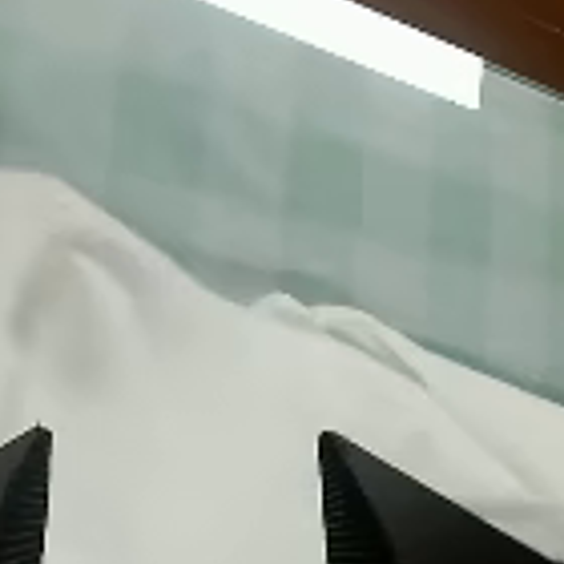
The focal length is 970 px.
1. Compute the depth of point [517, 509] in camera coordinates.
43.7 centimeters
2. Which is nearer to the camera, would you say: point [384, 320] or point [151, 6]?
point [151, 6]
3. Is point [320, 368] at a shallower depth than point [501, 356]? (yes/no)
yes
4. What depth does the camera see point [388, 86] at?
41.4 centimeters
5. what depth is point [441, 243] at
42.7 centimeters
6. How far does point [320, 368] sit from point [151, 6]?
15.1 centimeters
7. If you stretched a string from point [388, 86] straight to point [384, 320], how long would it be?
9.8 centimeters
